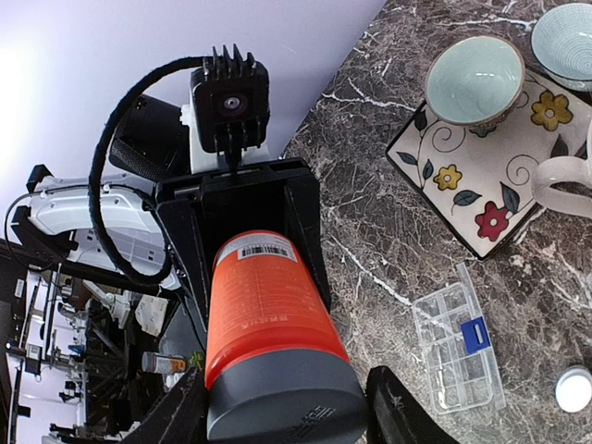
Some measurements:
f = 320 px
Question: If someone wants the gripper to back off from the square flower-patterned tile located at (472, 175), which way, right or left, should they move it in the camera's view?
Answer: Left

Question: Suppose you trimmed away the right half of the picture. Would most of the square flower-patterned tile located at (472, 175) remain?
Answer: No

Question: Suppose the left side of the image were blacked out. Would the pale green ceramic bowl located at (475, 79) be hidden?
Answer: No

